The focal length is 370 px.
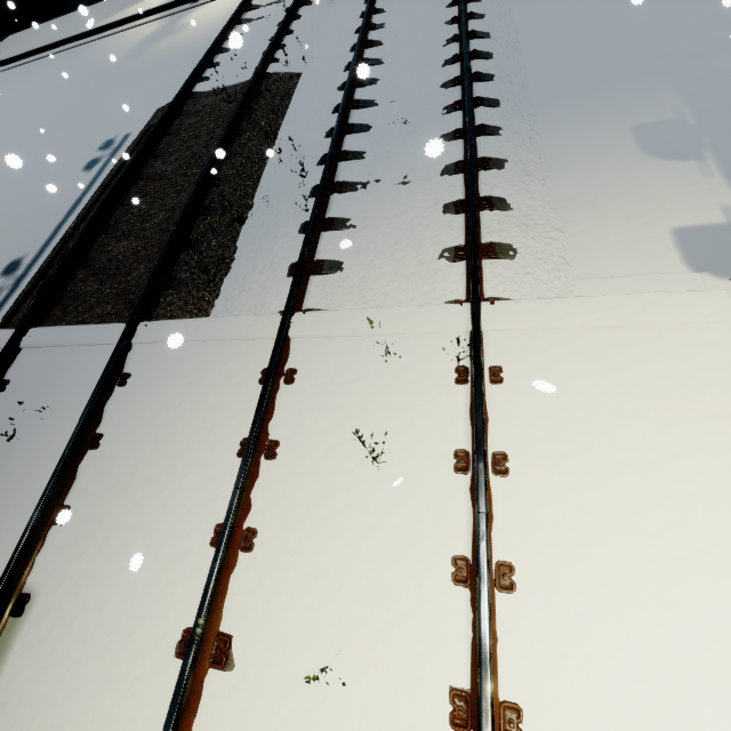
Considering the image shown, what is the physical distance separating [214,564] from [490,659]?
7.02 ft

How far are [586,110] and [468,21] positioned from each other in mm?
3802

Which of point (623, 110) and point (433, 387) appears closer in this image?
point (433, 387)

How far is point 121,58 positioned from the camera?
12.7 m

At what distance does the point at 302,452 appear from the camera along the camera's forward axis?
3.45m

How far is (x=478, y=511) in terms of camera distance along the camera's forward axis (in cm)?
270

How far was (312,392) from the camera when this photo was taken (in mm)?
3764

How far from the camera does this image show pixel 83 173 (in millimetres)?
8680

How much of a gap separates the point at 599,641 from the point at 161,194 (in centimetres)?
862

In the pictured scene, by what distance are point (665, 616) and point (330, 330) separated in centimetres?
348

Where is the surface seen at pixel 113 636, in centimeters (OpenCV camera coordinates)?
(-211, 227, 306)

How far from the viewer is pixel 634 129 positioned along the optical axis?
4863 mm

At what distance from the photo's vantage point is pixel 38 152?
33.3 ft

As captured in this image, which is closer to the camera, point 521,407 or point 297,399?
point 521,407

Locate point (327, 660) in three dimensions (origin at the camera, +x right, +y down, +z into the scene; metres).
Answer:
(-0.27, 2.11, 2.61)

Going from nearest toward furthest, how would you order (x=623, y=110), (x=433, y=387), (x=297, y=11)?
1. (x=433, y=387)
2. (x=623, y=110)
3. (x=297, y=11)

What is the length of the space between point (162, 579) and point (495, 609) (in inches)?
108

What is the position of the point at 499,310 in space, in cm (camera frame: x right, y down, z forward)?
(134, -55, 366)

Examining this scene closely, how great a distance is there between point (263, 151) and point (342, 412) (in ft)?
19.3

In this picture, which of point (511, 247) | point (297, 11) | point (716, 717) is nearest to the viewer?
point (716, 717)

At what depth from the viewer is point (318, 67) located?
803cm

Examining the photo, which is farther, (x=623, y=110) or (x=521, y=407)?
(x=623, y=110)

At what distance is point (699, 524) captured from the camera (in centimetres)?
248
